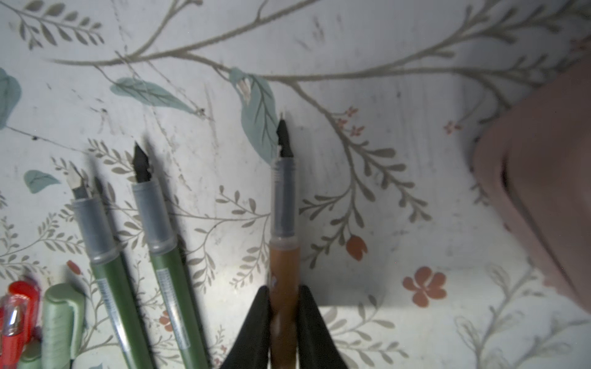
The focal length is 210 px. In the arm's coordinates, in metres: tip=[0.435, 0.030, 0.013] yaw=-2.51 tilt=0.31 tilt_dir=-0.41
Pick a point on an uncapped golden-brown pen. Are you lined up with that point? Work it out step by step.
Uncapped golden-brown pen: at (284, 252)
Where the gripper would land: (287, 298)
Error right in the image ≈ 0.000 m
Error up in the image ≈ 0.029 m
Image right, in the arm's axes = (cos(yaw), sin(yaw)) = (cos(-2.51), sin(-2.51)) = (-0.807, -0.590)
Image up, in the arm's axes = (-sin(yaw), cos(yaw)) = (0.590, -0.807)
Move = error right × image right + error up × image up = 0.000 × (-0.807, -0.590) + 0.029 × (0.590, -0.807) = (0.017, -0.023) m
Goal = tip + move = (0.435, 0.030) + (0.017, -0.023) = (0.452, 0.007) m
Distance to move = √(0.017² + (-0.023)²) = 0.029 m
Lined up (within 0.02 m)? 0.029 ≥ 0.02, so no
